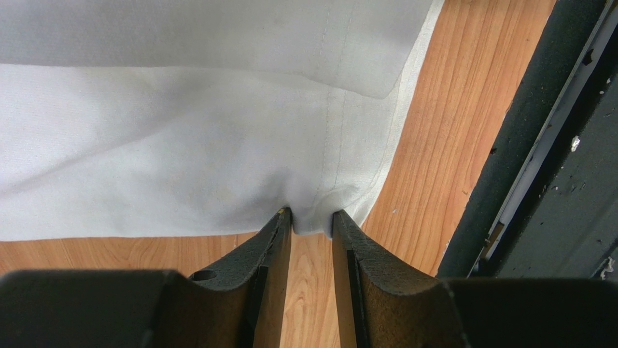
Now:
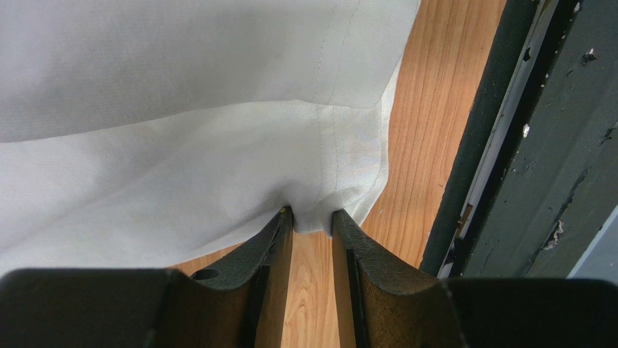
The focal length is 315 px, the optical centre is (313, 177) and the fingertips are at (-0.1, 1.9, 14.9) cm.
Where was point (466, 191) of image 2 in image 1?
[497, 207]
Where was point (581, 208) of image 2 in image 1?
out of view
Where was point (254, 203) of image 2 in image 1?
[257, 180]
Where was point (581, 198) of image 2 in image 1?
out of view
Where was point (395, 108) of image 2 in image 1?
[418, 98]
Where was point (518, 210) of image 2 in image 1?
[557, 236]
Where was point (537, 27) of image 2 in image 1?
[605, 25]
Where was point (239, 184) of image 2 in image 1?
[242, 162]
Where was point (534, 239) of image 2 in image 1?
[575, 274]
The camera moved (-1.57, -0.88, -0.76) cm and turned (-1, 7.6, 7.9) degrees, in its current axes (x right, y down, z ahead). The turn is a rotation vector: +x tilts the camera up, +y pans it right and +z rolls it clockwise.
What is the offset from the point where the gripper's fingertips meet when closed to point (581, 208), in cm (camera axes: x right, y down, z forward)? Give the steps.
Match in image 1: out of view, so can't triangulate
Depth by eye ~ 21.8 cm
Right of the camera ~ 18.9 cm
Down from the camera ~ 2.2 cm
Offset = (right, down, depth) - fingertips = (18.9, 2.2, 21.8) - (-0.1, 1.9, 14.9) = (19.0, 0.3, 6.9) cm
Between the fingers? no
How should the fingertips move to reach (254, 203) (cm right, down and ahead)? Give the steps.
Match in image 1: (257, 180)
Lens distortion: small
Corrected for the turn = (257, 180) rotated by (1, -7.6, -7.9) degrees = (213, 185)
Parallax in x = 213 - 254 = -41 px
Pixels from centre = 213 - 313 = -100 px
Depth = (focal length * move right - pixels from centre * move ahead) / parallax = (315 * (-1.57) - (-100) * (-0.76)) / (-41) = (-494.55 - 76) / (-41) = -570.55 / (-41) = 13.9 cm
Right of the camera = (x - centre x) * depth / focal length = (254 - 313) * 13.9 / 315 = -2.6 cm
Down from the camera = (y - centre y) * depth / focal length = (203 - 177) * 13.9 / 315 = 1.1 cm
Offset = (right, down, depth) - fingertips = (-2.6, 1.1, 13.9) - (-0.1, 1.9, 14.9) = (-2.5, -0.8, -1.0) cm
Between the fingers? maybe
